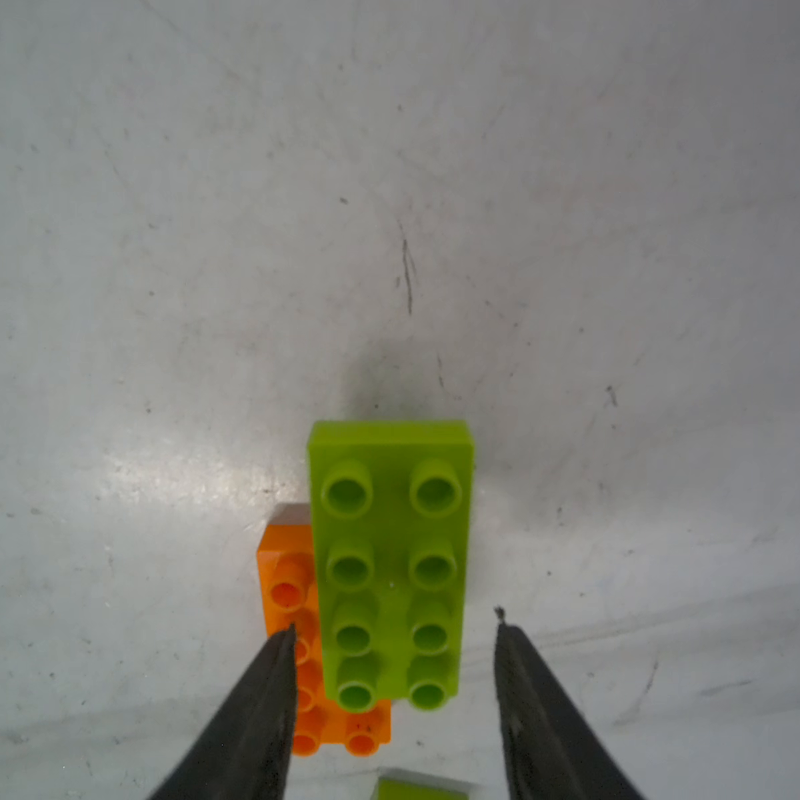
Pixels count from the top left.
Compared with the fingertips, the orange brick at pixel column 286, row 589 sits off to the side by 3 centimetres left.
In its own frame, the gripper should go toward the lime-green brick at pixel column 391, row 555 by 0 centimetres left and 2 centimetres up.
